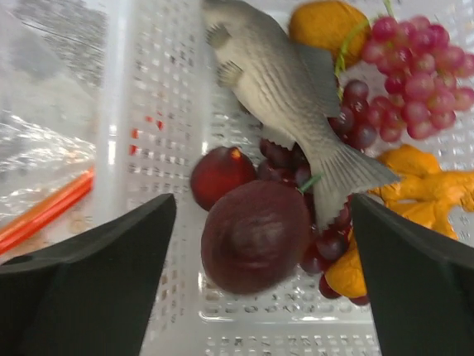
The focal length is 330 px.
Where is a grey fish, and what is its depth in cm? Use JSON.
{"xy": [280, 78], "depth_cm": 22.3}
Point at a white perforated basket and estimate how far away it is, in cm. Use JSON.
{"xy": [159, 72], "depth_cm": 21.5}
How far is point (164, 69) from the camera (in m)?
0.221
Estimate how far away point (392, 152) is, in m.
0.262
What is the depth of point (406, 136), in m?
0.267
